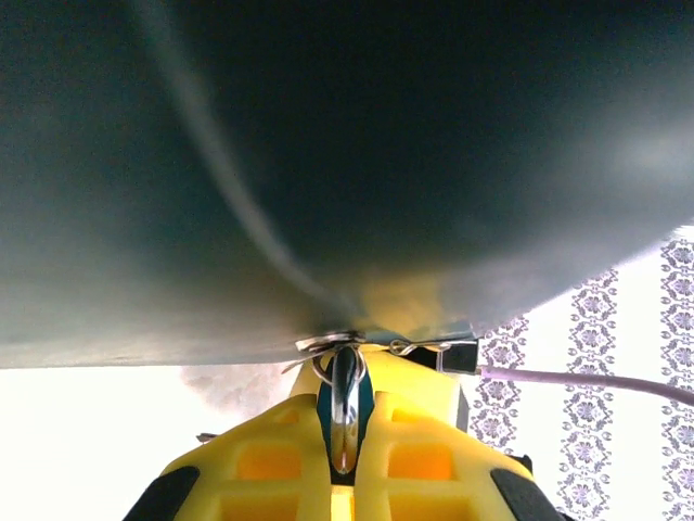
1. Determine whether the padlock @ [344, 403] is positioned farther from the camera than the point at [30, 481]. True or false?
False.
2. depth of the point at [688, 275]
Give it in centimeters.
71.2
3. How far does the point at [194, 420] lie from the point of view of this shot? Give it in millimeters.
200
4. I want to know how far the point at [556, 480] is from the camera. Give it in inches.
24.7
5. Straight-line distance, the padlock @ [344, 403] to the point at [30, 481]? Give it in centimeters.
10.7
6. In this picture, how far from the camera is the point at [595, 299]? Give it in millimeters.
725
